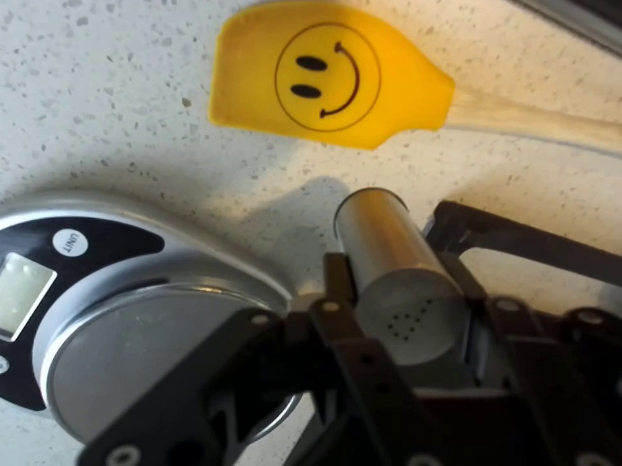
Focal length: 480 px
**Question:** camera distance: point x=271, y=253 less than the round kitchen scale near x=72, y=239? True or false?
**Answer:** false

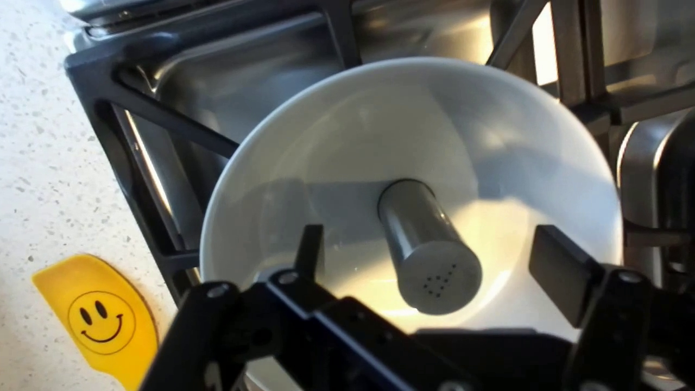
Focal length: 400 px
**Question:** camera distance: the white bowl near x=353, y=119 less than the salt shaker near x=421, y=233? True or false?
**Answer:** false

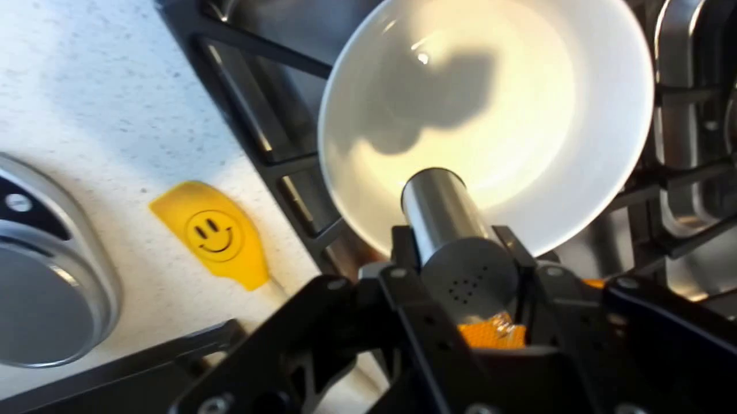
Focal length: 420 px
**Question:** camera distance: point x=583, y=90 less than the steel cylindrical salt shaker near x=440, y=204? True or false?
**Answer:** false

